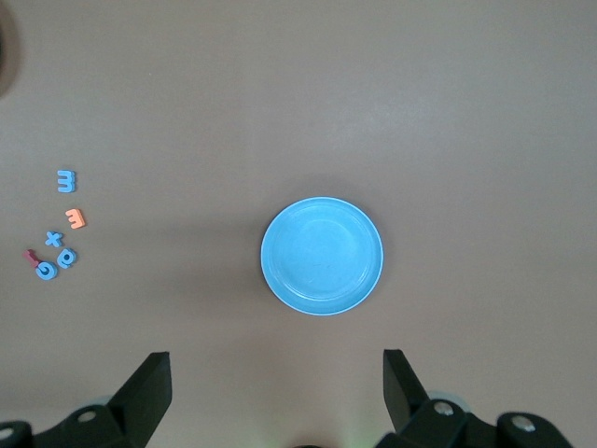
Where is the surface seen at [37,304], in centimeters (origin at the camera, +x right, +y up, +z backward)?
(-47.5, -14.3, -64.7)

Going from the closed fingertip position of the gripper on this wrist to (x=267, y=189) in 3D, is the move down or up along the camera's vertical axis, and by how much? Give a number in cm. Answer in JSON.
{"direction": "up", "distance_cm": 11.8}

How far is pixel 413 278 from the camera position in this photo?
23.88 inches

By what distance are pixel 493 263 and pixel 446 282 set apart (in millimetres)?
83

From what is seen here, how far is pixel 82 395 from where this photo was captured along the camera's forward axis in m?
0.68

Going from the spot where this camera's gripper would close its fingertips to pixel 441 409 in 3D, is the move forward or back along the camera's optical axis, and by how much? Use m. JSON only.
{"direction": "back", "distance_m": 0.062}

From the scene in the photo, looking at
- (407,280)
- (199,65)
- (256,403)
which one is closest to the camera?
(199,65)

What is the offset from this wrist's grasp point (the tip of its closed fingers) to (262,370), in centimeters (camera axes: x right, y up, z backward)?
(-5.8, -20.1, -48.5)

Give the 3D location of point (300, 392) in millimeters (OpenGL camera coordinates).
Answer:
(0, -303, -653)

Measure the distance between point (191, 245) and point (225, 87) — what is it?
26.6cm

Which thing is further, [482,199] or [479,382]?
[479,382]

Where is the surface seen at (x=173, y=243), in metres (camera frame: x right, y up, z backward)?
(-0.218, -0.030, -0.616)

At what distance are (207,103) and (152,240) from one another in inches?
9.77

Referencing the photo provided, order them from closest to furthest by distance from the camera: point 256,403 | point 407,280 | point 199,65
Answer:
point 199,65, point 407,280, point 256,403

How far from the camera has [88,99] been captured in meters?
0.58

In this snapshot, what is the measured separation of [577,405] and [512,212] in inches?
14.65

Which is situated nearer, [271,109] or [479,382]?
[271,109]

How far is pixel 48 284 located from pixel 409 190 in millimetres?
649

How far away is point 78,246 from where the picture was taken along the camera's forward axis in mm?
624

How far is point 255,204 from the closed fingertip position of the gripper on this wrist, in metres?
0.45

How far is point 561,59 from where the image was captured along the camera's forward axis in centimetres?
53.9

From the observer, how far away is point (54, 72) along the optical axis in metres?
0.58

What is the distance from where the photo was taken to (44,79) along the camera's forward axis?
0.58 m

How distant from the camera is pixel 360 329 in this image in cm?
62.6

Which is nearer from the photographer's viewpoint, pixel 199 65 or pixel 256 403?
pixel 199 65

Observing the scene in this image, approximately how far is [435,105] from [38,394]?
2.880 feet

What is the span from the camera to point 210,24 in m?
0.55
